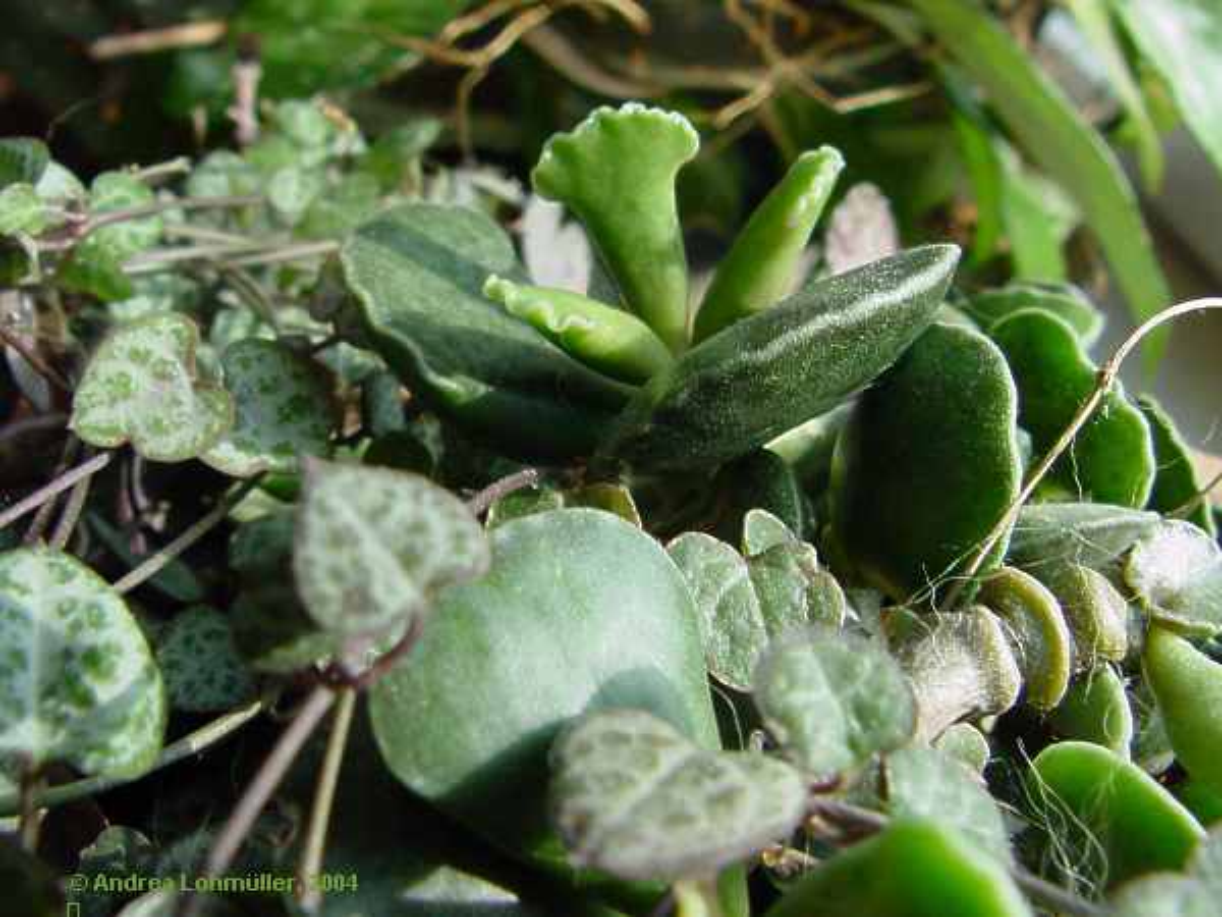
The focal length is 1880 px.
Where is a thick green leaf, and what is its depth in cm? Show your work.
Pixel: (785, 363)
Opposite edges: (609, 457), (956, 261)
Apparent size = √((956 - 609)² + (457 - 261)²) = 399 px
Real size ≈ 4.0 cm
Depth = focal length · real size / apparent size = 1880 · 4.0 / 399 = 18.8 cm
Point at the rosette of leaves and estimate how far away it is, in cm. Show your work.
Pixel: (646, 325)
Opposite edges: (359, 300), (933, 312)
Apparent size = √((933 - 359)² + (312 - 300)²) = 574 px
Real size ≈ 6.4 cm
Depth = focal length · real size / apparent size = 1880 · 6.4 / 574 = 21.0 cm
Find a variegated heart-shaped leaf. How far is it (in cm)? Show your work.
Pixel: (664, 799)
Opposite edges: (552, 783), (801, 816)
Apparent size = √((801 - 552)² + (816 - 783)²) = 251 px
Real size ≈ 2.1 cm
Depth = focal length · real size / apparent size = 1880 · 2.1 / 251 = 15.7 cm
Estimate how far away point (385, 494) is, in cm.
16.1
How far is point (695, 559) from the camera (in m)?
0.199
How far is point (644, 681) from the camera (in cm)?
18.0
